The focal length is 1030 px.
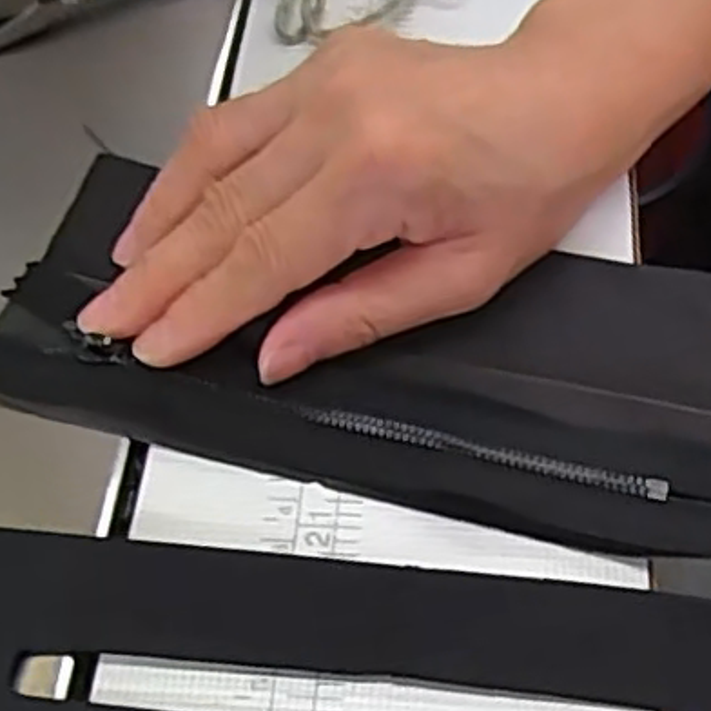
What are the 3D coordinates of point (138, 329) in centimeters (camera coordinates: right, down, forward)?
(-5.4, -0.7, 26.3)

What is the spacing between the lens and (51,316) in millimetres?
275

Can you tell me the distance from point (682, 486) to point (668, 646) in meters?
0.035

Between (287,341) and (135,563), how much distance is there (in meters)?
0.061

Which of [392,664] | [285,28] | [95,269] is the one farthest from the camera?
[285,28]

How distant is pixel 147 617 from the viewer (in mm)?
230

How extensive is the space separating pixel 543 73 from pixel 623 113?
23 millimetres

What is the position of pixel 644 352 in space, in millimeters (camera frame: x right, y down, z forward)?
(72, -1, 254)

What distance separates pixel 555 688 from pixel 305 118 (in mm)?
140

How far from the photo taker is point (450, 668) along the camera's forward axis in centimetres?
21.7

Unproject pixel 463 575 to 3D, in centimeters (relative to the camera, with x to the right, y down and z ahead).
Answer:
(2.4, 4.9, 22.8)

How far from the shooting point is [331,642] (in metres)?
0.224

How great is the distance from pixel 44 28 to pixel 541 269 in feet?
0.587

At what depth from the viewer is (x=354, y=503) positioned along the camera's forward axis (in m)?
0.243

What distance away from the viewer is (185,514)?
24.8 cm

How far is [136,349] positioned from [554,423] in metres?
0.105

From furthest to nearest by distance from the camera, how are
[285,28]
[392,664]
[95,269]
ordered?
[285,28] → [95,269] → [392,664]

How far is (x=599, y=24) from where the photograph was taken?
26.8 cm

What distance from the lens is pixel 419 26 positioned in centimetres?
33.0

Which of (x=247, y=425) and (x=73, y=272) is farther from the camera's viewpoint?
(x=73, y=272)

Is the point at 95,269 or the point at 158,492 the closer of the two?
the point at 158,492

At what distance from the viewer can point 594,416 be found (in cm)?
24.2

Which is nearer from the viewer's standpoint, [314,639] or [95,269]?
[314,639]
